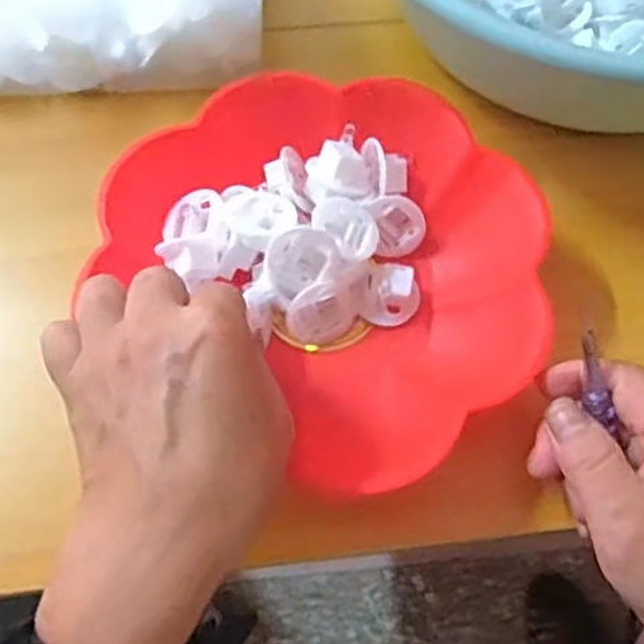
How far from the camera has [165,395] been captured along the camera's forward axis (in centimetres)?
26.4

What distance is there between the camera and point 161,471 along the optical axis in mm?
256

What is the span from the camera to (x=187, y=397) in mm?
262

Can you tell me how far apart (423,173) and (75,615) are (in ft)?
0.819

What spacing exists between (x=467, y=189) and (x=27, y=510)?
252 millimetres

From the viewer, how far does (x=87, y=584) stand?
0.815ft

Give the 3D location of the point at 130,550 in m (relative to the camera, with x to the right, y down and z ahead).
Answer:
(-0.059, 0.071, 0.250)

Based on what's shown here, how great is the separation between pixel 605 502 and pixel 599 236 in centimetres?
16.2

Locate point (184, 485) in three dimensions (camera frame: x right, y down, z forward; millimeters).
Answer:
(-43, 52, 256)

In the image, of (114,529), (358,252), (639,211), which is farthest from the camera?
(639,211)

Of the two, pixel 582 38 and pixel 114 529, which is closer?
pixel 114 529

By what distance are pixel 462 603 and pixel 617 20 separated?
0.621 m

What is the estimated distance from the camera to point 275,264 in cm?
35.5

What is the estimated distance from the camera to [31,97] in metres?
0.441

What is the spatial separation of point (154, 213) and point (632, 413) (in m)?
0.232

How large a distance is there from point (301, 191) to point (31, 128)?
163 millimetres

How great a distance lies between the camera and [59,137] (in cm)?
43.2

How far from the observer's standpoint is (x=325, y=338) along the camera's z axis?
0.368 m

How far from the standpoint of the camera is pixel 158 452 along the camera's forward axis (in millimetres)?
258

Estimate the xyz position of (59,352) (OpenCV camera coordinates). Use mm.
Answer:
(-97, 11, 300)

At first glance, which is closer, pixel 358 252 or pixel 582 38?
pixel 358 252

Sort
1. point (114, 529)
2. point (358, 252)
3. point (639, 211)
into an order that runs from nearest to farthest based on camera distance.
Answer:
1. point (114, 529)
2. point (358, 252)
3. point (639, 211)
